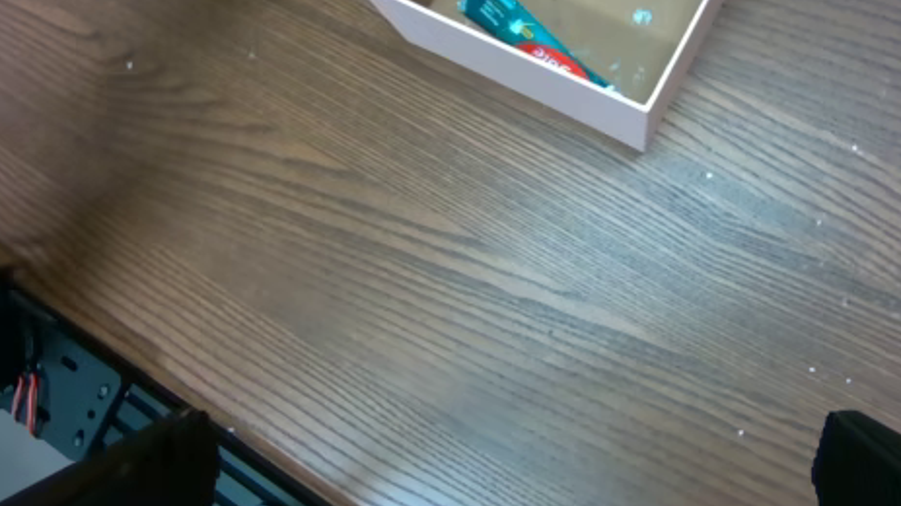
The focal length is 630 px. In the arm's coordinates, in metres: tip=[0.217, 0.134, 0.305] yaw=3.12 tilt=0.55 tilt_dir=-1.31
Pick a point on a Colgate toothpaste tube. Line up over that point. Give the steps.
Colgate toothpaste tube: at (493, 6)
Going straight down, the gripper lands at: (591, 321)
Error right in the image ≈ -0.065 m
Error up in the image ≈ 0.211 m
Image right, in the arm's axes = (cos(yaw), sin(yaw)) = (cos(3.12), sin(3.12)) = (-1.000, 0.022)
Image up, in the arm's axes = (-sin(yaw), cos(yaw)) = (-0.022, -1.000)
Move = error right · image right + error up · image up = -0.065 · (-1.000, 0.022) + 0.211 · (-0.022, -1.000) = (0.060, -0.212) m
Target = tip + move = (0.217, 0.134) + (0.060, -0.212) = (0.277, -0.078) m
Length of the move = √(0.060² + (-0.212)²) = 0.220 m
Lined up before moving (within 0.02 m)? 0.220 ≥ 0.02, so no
